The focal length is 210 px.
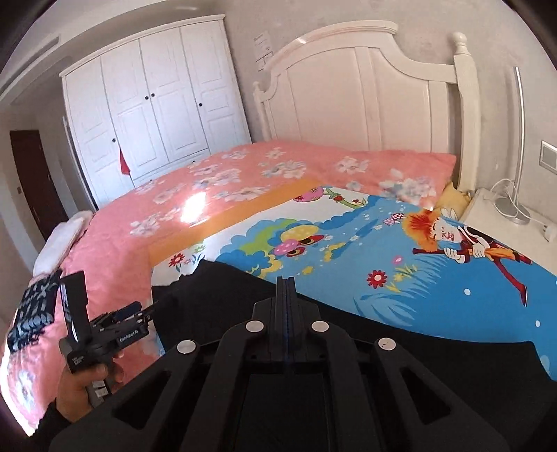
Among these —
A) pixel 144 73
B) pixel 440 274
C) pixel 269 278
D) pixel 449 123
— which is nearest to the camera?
pixel 440 274

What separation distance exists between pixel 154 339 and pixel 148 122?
1.89 metres

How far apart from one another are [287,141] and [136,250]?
116.3cm

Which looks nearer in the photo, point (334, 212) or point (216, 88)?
point (334, 212)

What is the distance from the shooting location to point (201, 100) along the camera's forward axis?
5.345 feet

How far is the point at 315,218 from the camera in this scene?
0.52 m

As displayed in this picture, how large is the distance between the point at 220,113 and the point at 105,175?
1236 millimetres

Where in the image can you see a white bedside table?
(492,225)

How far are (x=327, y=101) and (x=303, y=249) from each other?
911 mm

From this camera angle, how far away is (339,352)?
64 millimetres

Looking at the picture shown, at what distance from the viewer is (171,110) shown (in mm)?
1534

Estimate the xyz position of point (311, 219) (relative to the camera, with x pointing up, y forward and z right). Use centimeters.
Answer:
(2.7, 52.4, 7.8)

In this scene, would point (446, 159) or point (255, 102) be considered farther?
point (255, 102)

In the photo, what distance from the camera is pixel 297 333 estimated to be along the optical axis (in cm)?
8.1

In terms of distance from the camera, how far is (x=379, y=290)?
0.940 feet

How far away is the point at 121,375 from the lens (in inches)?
8.88

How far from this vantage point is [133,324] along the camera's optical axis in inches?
7.75

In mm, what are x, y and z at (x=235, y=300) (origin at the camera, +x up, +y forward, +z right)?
(-105, 309, -67)
